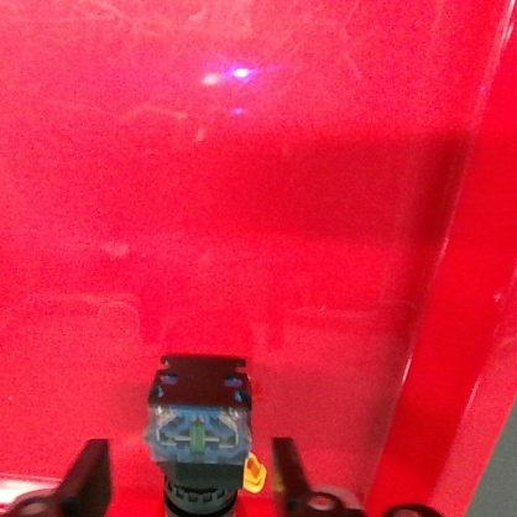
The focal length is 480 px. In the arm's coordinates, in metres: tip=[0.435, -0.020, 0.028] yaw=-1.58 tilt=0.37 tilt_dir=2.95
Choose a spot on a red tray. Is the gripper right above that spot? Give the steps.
Red tray: pixel (131, 184)
Spot straight below the gripper: (191, 483)
Error right in the image ≈ -0.018 m
Error up in the image ≈ 0.096 m
Image right, in the arm's axes = (cos(yaw), sin(yaw)) = (cos(-1.58), sin(-1.58)) = (-0.009, -1.000)
Image up, in the arm's axes = (-sin(yaw), cos(yaw)) = (1.000, -0.009)
Move = error right · image right + error up · image up = -0.018 · (-0.009, -1.000) + 0.096 · (1.000, -0.009) = (0.096, 0.017) m
Target = tip + move = (0.435, -0.020) + (0.096, 0.017) = (0.531, -0.003) m
Distance to move = √(0.096² + 0.017²) = 0.097 m
Lined up (within 0.02 m)? 0.097 ≥ 0.02, so no
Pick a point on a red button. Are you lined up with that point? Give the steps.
Red button: pixel (199, 416)
Spot straight below the gripper: (191, 483)
Error right in the image ≈ 0.004 m
Error up in the image ≈ 0.031 m
Image right, in the arm's axes = (cos(yaw), sin(yaw)) = (cos(-1.58), sin(-1.58)) = (-0.009, -1.000)
Image up, in the arm's axes = (-sin(yaw), cos(yaw)) = (1.000, -0.009)
Move = error right · image right + error up · image up = 0.004 · (-0.009, -1.000) + 0.031 · (1.000, -0.009) = (0.031, -0.004) m
Target = tip + move = (0.435, -0.020) + (0.031, -0.004) = (0.466, -0.024) m
Distance to move = √(0.031² + (-0.004)²) = 0.031 m
Lined up (within 0.02 m)? 0.031 ≥ 0.02, so no
